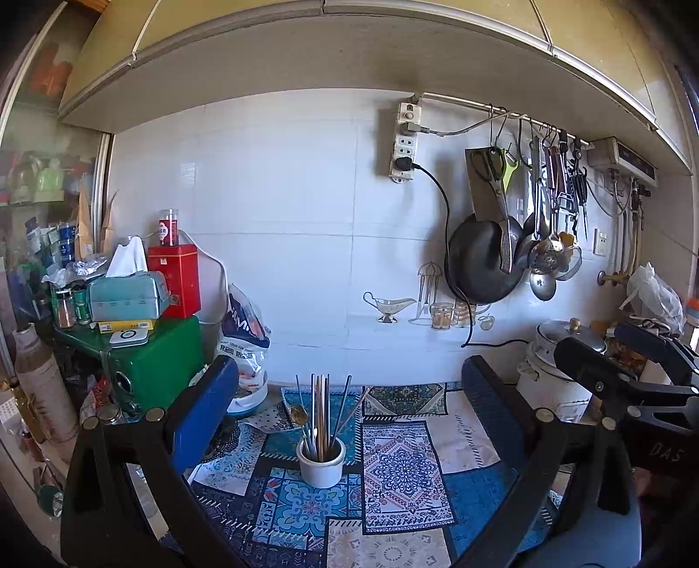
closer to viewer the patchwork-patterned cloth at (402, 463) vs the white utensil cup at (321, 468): The white utensil cup.
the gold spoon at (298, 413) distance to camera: 63.7 centimetres.
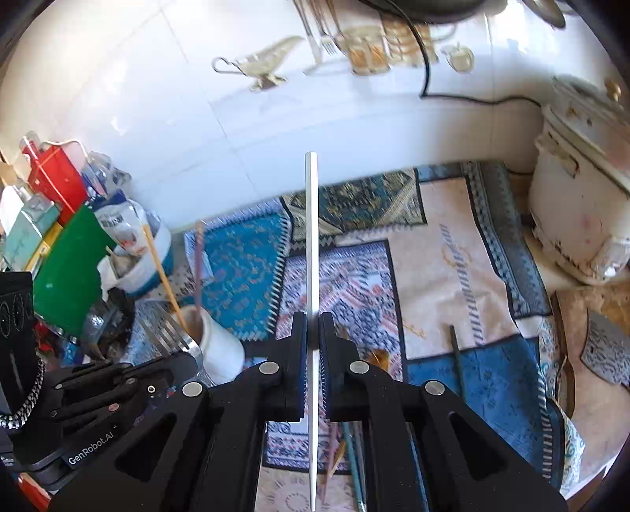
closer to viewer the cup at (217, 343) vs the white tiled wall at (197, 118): The cup.
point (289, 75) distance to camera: 26.8 centimetres.
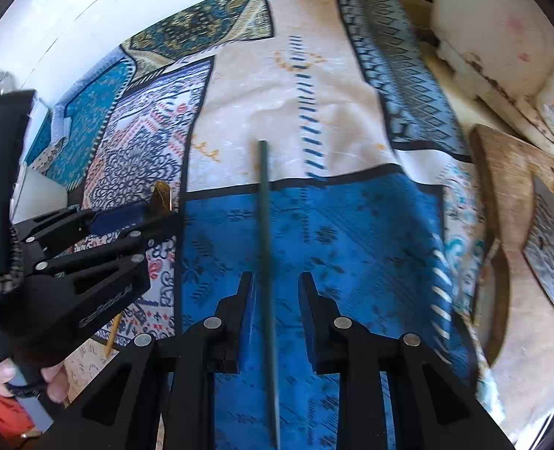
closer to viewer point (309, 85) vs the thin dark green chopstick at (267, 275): The thin dark green chopstick at (267, 275).
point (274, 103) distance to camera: 18.1 centimetres.
